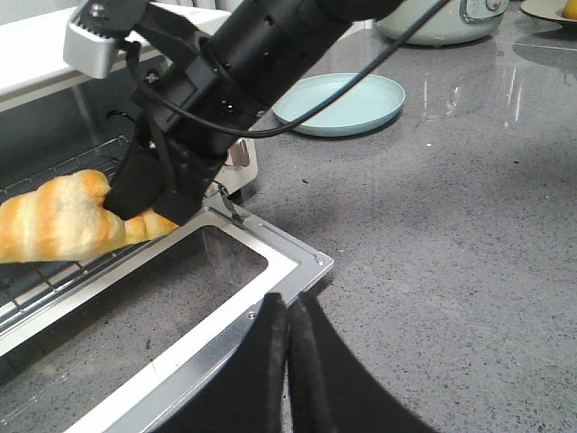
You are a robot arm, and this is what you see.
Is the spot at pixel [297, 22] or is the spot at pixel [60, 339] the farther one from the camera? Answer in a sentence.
In this photo, of the spot at pixel [297, 22] and the spot at pixel [60, 339], the more distant one is the spot at pixel [60, 339].

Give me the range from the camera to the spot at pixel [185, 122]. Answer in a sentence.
The spot at pixel [185, 122] appears at a camera distance of 26.6 centimetres.

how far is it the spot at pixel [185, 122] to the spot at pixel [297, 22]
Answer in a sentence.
The spot at pixel [297, 22] lies at a distance from the spot at pixel [185, 122] of about 8.7 centimetres.

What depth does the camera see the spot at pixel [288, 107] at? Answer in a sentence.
The distance between the lens and the spot at pixel [288, 107] is 67.7 centimetres.

